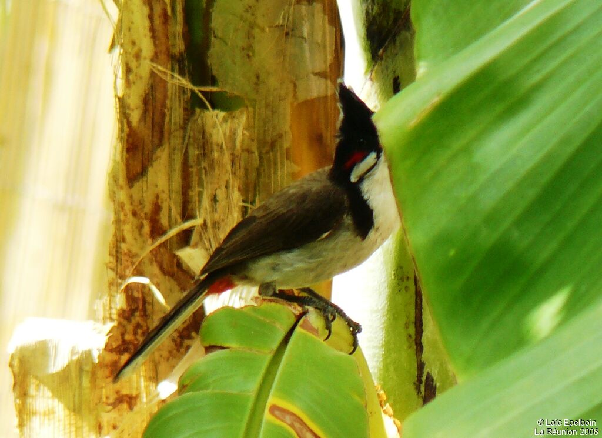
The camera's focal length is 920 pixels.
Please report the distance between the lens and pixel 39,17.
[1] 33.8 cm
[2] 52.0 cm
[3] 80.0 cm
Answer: [2] 52.0 cm
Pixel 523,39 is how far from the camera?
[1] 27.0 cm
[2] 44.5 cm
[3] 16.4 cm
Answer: [1] 27.0 cm
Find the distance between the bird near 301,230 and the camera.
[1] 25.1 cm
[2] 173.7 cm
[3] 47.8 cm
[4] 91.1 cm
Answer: [3] 47.8 cm
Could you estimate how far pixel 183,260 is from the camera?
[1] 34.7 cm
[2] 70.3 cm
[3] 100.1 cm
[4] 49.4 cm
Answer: [4] 49.4 cm
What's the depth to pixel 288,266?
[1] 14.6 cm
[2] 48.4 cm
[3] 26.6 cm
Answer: [2] 48.4 cm
